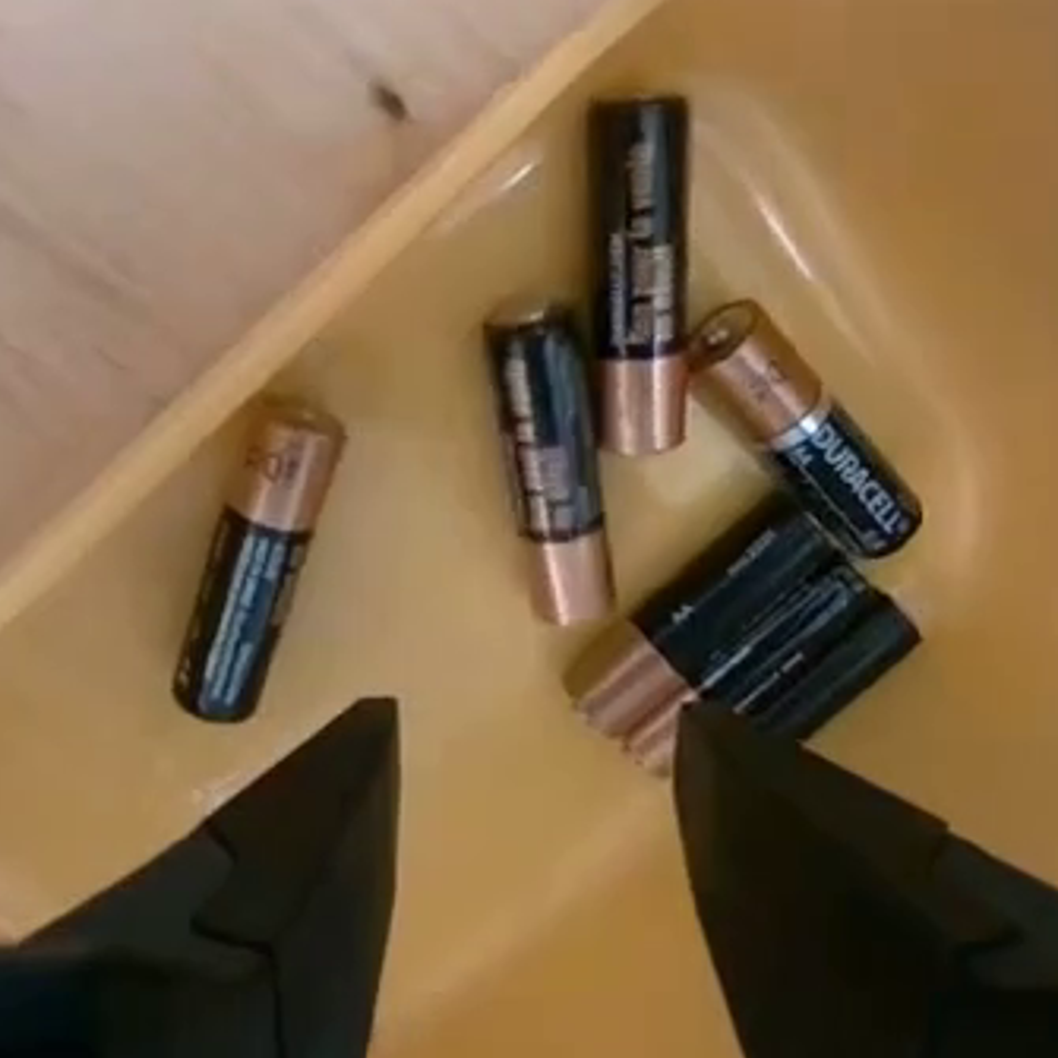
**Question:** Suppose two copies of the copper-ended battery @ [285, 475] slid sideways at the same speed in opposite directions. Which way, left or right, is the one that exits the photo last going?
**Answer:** right

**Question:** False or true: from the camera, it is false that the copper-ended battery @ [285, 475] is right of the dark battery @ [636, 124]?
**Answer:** true

